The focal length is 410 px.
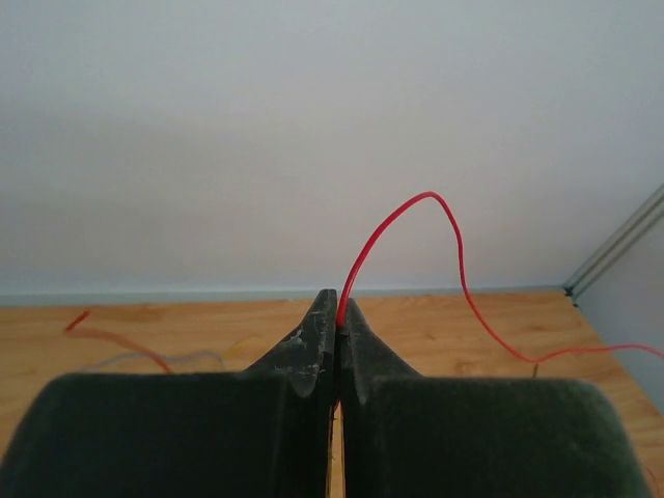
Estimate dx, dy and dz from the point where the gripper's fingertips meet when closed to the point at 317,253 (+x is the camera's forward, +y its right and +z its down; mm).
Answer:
(480, -31, -17)

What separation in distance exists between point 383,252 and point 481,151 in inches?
8.53

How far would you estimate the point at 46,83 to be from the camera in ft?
1.213

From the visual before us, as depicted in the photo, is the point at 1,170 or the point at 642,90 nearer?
the point at 1,170

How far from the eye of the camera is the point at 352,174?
54.1cm

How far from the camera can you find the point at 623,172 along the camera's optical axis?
700mm

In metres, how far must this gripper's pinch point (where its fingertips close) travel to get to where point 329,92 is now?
0.361

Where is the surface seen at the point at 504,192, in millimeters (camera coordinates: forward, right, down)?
(649, 267, -97)

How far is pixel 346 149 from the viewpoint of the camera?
511 millimetres

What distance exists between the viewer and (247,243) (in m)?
0.576

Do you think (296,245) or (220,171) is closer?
(220,171)

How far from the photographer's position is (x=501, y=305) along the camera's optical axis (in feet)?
2.606

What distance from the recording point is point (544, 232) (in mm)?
763

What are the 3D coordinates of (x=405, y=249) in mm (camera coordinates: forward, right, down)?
(682, 112, -5)

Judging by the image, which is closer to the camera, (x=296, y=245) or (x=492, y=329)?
(x=296, y=245)

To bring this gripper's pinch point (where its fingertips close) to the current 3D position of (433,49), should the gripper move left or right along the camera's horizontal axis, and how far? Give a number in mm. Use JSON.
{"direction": "right", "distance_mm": 106}

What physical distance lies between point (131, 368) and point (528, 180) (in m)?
0.634

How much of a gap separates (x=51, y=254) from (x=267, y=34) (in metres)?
0.376

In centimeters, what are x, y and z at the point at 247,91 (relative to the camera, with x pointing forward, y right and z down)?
(42.5, -9.6, -16.9)

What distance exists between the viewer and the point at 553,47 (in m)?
0.484

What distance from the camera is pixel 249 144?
0.469 meters

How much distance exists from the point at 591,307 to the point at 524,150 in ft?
1.687

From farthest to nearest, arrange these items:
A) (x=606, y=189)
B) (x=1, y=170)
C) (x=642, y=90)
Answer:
(x=606, y=189) > (x=642, y=90) > (x=1, y=170)

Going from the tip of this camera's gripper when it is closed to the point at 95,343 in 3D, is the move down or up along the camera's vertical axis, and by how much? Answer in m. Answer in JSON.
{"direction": "down", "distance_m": 0.095}

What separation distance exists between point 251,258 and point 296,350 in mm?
522

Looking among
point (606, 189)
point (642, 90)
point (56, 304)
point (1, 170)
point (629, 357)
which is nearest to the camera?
point (1, 170)

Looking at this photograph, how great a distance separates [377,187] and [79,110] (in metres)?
0.358
